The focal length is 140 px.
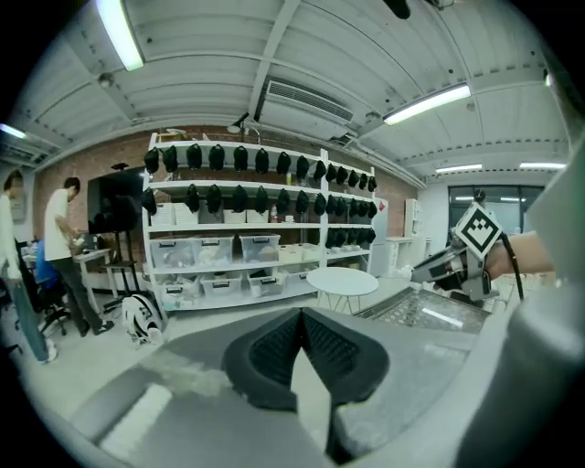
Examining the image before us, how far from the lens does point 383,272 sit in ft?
8.103

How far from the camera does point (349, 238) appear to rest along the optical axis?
74.52 inches

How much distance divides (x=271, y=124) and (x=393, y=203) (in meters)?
3.471

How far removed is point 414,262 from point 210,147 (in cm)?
486.3

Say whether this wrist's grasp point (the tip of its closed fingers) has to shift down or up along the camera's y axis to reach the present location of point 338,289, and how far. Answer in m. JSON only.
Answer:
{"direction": "down", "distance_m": 0.238}

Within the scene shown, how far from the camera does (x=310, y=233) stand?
2271mm

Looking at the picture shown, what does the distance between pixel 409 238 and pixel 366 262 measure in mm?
2024

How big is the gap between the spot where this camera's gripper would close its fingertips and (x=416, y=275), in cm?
23.9

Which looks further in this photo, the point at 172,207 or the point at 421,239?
the point at 421,239

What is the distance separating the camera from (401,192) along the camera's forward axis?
3.412 meters

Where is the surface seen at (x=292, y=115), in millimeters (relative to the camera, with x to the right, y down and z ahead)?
(-67, -1701, 1530)

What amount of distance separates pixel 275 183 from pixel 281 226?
2.853 ft

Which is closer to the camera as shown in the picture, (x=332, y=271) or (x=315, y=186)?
(x=332, y=271)

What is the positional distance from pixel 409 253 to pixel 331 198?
3.158 m

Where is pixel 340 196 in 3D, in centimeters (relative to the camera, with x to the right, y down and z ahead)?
(58.3, -57.3, 175.7)

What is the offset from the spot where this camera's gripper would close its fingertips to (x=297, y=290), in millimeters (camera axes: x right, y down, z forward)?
(-1, 580, 1527)

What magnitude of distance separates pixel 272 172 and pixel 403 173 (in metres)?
3.340

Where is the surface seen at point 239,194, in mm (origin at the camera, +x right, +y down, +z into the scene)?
(-547, -422, 1216)

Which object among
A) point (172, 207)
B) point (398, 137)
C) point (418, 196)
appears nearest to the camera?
point (172, 207)

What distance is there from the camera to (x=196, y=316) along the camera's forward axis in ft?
4.080

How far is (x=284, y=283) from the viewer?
1.524m

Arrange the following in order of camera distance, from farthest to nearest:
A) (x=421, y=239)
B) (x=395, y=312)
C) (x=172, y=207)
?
(x=421, y=239) > (x=172, y=207) > (x=395, y=312)

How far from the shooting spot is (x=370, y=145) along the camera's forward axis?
2.551 m

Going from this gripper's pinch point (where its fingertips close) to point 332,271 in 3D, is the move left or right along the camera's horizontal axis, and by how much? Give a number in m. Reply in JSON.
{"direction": "right", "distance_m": 0.274}

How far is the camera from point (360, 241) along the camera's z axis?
202.2 centimetres

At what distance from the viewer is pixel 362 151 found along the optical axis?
227.4cm

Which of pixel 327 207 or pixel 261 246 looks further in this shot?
pixel 327 207
